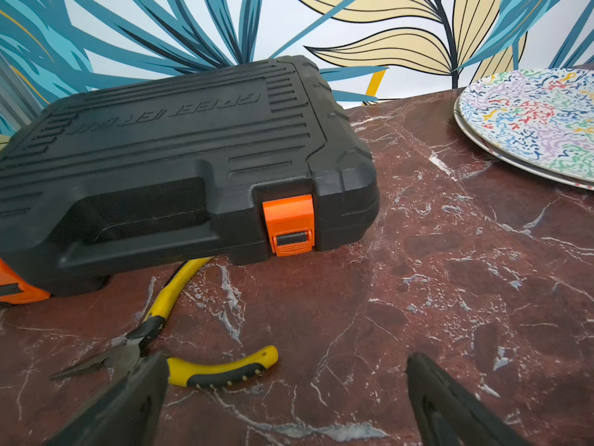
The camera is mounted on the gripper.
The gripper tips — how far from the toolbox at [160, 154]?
My estimate: 7.7 in.
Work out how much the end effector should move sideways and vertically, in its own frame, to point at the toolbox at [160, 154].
It's 4.3 in to the left and 1.5 in up.
